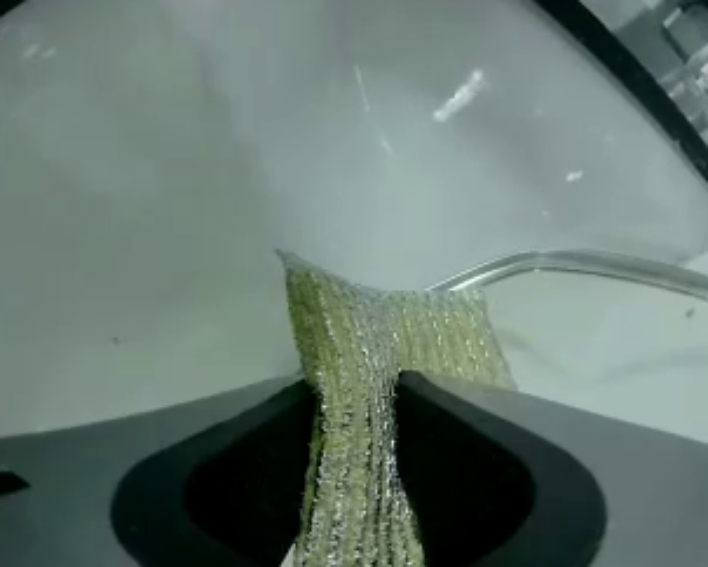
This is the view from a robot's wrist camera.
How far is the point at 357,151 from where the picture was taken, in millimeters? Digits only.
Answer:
153
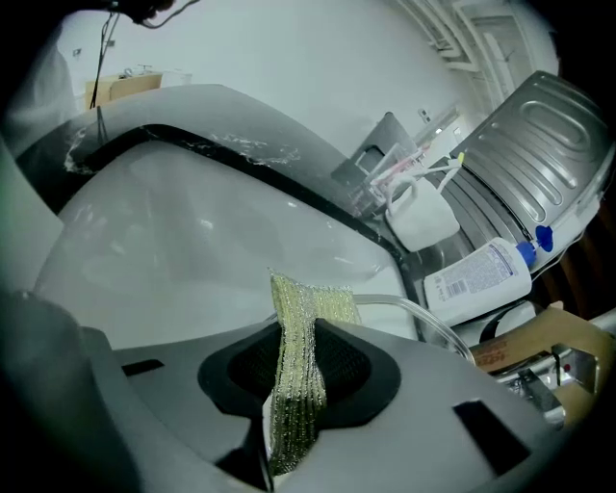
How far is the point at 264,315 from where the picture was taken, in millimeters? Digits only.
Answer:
138
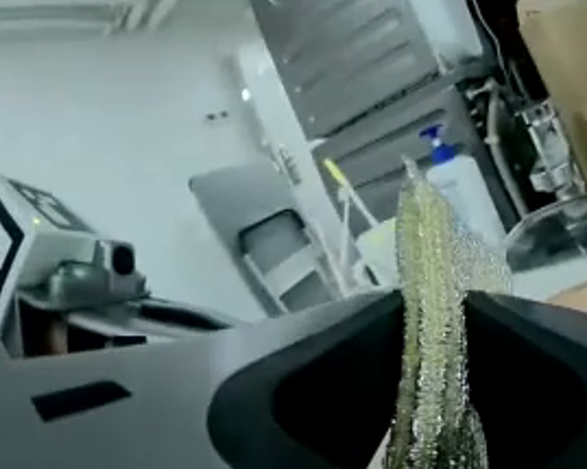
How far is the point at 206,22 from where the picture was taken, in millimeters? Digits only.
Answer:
2487
